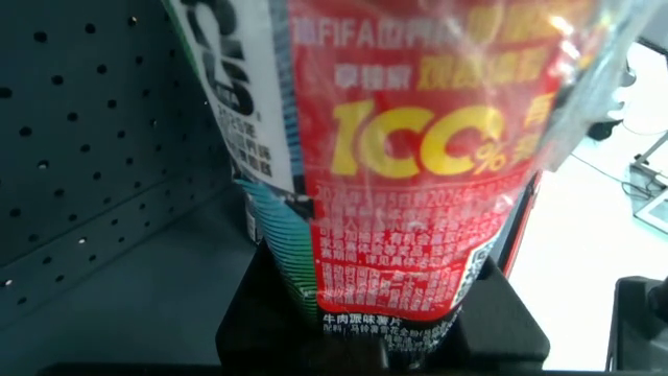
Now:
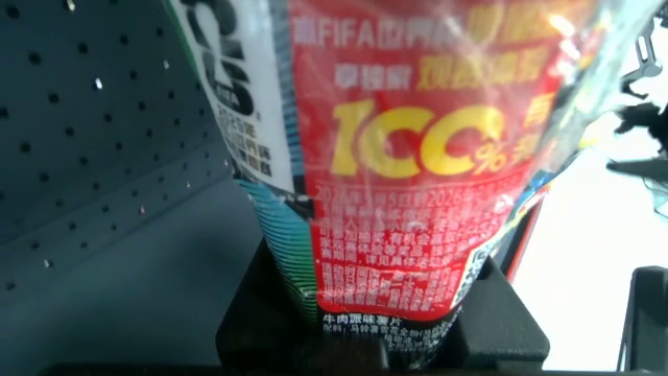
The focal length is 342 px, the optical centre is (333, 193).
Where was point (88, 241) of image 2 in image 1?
[96, 254]
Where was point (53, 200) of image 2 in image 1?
[65, 214]
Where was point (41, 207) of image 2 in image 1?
[53, 221]
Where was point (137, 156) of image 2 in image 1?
[146, 170]
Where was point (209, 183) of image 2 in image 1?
[212, 194]
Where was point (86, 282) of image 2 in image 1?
[93, 293]
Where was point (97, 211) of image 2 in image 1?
[106, 224]
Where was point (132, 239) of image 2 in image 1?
[137, 250]
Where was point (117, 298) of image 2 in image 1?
[124, 309]
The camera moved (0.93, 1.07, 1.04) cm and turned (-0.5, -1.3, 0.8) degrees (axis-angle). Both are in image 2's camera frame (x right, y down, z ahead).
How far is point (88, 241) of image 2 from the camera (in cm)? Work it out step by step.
Match in image 1: (96, 254)
Lens distortion: small
With the camera's turn undone = (96, 254) rotated by (0.5, 1.3, -0.8) degrees = (108, 253)
Disparity in x = 108 - 88 = 20 px
Pixels from centre = 108 - 333 = -225 px
Depth = (focal length * move right - pixels from centre * move ahead) / disparity = (342 * 0.93 - (-225) * 1.04) / 20 = (318.06 - (-234)) / 20 = 552.06 / 20 = 27.6 cm
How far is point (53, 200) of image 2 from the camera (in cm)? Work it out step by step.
Match in image 1: (65, 214)
Lens distortion: small
With the camera's turn undone = (65, 214) rotated by (0.5, 1.3, -0.8) degrees = (78, 214)
Disparity in x = 78 - 53 = 25 px
Pixels from centre = 78 - 333 = -255 px
Depth = (focal length * move right - pixels from centre * move ahead) / disparity = (342 * 0.93 - (-255) * 1.04) / 25 = (318.06 - (-265.2)) / 25 = 583.26 / 25 = 23.3 cm
